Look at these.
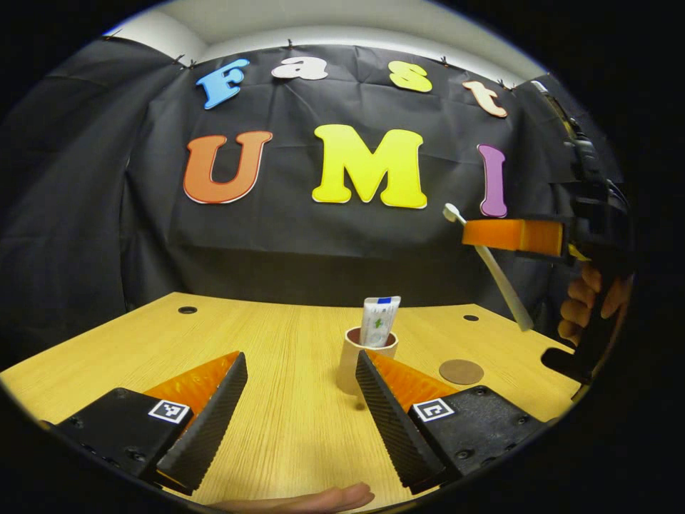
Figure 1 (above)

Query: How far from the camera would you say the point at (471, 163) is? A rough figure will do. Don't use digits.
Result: sixty-five centimetres
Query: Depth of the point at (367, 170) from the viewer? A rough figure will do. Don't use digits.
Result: sixty-two centimetres
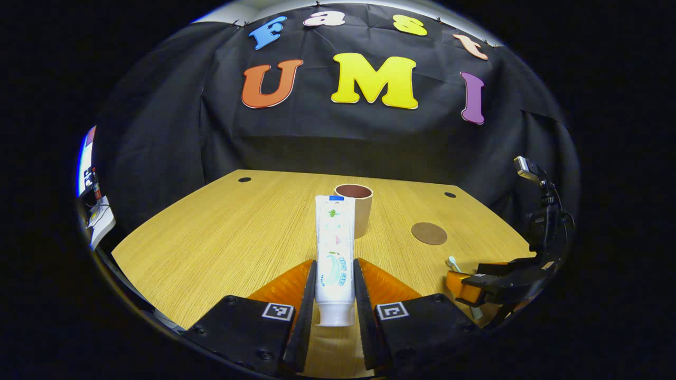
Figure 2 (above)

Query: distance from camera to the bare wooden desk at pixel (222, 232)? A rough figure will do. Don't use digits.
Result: twenty-nine centimetres
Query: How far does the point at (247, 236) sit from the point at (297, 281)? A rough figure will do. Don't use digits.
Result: twenty-four centimetres
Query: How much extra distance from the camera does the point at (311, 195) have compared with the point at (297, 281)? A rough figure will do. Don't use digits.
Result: thirty-nine centimetres
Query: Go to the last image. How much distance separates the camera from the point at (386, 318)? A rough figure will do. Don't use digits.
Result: six centimetres
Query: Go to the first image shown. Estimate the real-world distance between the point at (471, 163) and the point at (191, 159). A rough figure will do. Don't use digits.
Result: ninety-four centimetres
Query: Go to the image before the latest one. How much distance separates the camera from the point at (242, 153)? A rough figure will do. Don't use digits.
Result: fifty-eight centimetres
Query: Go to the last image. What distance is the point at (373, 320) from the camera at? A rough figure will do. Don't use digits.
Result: six centimetres
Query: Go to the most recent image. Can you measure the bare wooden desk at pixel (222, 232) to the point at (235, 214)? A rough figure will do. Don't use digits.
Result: eight centimetres
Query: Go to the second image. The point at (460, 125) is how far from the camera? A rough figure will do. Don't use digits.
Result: fifty-one centimetres
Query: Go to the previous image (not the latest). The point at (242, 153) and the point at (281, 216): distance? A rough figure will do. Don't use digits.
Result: twenty-seven centimetres
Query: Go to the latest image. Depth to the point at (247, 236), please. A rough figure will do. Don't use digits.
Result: thirty centimetres
